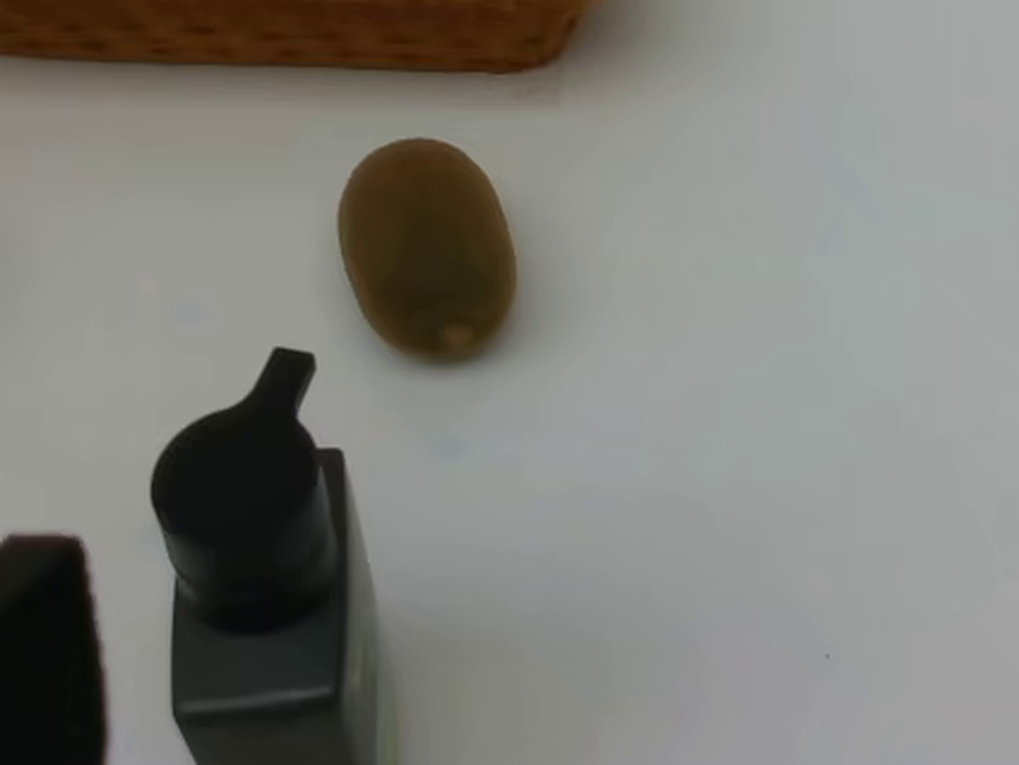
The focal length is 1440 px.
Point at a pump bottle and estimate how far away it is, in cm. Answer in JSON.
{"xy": [267, 605], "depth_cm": 27.6}
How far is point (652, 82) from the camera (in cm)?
56.2
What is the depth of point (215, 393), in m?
0.46
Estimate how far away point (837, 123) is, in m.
0.54
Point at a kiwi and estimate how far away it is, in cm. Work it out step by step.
Pixel: (426, 248)
Opposite edges: (350, 277), (507, 225)
Size in pixels = sqrt((507 - 350)^2 + (277 - 225)^2) = 165 px
True size ≈ 5.3 cm
Depth = focal length * true size / size in pixels = 1440 * 5.3 / 165 = 46.3 cm
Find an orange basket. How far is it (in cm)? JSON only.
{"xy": [265, 10], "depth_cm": 52.2}
